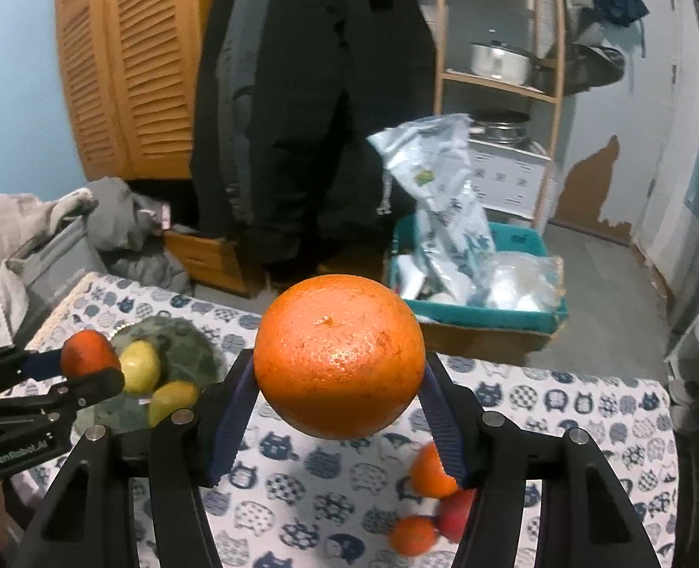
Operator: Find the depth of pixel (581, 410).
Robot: 12.5 in
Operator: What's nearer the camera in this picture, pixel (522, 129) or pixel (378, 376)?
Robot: pixel (378, 376)
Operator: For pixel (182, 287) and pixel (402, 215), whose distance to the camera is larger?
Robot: pixel (182, 287)
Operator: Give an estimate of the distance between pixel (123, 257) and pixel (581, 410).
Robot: 45.3 in
